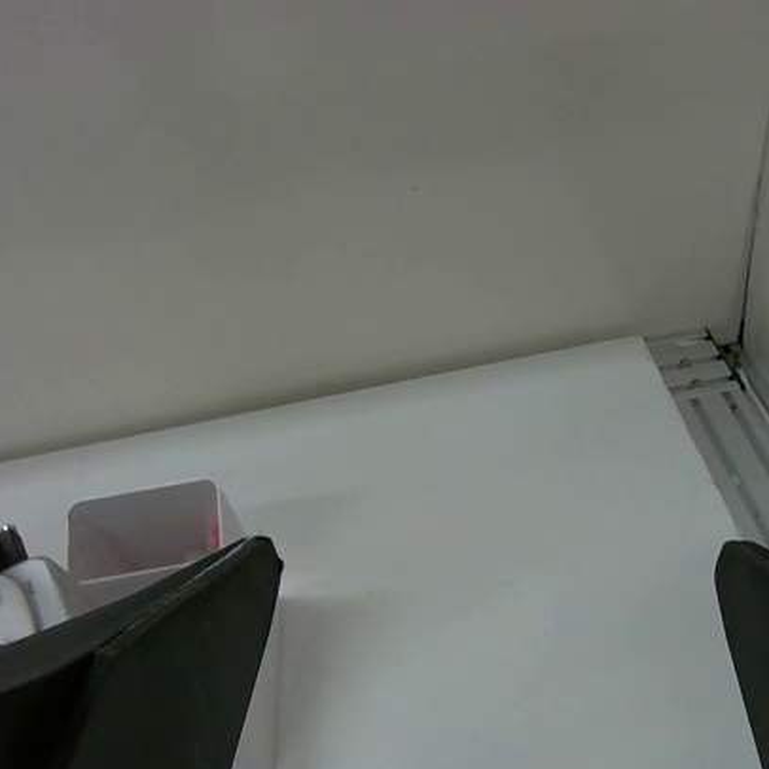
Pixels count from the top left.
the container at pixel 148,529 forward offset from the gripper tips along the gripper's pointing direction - 19.3 centimeters.
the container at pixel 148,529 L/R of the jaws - Left.
